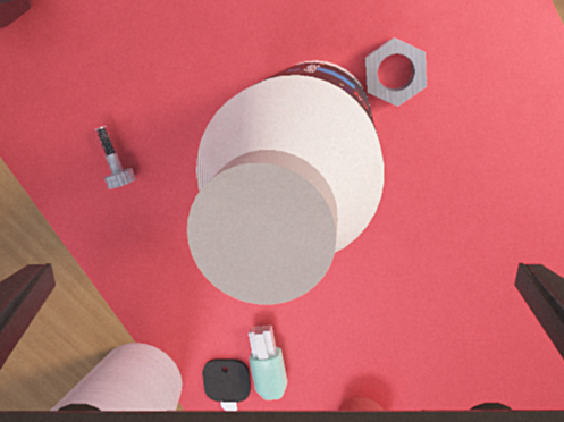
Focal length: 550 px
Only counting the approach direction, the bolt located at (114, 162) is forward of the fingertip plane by 0.168m.
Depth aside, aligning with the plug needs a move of 0.010m to the left and 0.146m down.
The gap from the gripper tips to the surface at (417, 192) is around 0.180m.
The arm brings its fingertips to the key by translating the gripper 0.034m to the left, 0.169m down and 0.150m forward.
